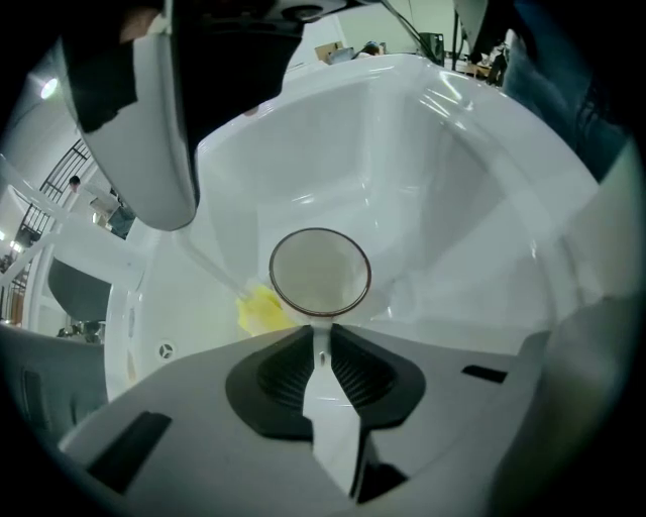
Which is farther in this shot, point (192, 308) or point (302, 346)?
point (192, 308)

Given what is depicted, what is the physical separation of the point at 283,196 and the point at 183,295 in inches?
8.66

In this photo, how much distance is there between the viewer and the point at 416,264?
0.594 feet

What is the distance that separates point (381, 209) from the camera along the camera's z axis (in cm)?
21.4

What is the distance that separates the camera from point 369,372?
0.221 feet

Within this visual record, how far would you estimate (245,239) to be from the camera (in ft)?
0.829

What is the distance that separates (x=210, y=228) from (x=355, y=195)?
23.7cm

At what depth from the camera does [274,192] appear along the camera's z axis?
25.4 centimetres

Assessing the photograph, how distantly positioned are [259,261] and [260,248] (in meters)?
0.022

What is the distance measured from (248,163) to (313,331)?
252 millimetres

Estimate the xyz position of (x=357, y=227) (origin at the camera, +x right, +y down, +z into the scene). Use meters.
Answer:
(0.055, -0.040, 0.220)

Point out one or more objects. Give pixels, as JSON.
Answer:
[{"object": "clear cup", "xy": [321, 273]}, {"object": "sink basin", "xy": [433, 182]}]

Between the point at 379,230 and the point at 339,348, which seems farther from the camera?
the point at 379,230

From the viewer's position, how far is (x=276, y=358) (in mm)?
67

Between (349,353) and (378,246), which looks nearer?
(349,353)

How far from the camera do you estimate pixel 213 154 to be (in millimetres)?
187

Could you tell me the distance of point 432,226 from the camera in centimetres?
17.5

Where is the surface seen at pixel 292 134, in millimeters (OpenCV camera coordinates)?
(-40, -170, 181)
